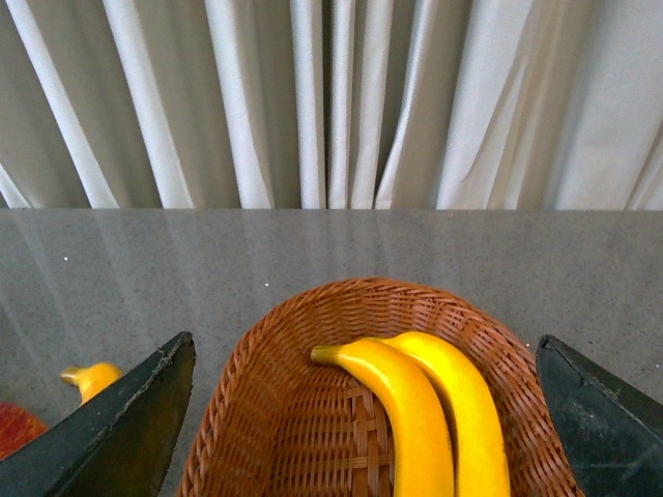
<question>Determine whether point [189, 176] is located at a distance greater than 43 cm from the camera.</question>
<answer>Yep</answer>
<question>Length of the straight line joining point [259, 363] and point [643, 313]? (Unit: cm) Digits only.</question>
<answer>41.5</answer>
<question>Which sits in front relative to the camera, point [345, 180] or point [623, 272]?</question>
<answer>point [623, 272]</answer>
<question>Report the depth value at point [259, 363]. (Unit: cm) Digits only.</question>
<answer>33.2</answer>
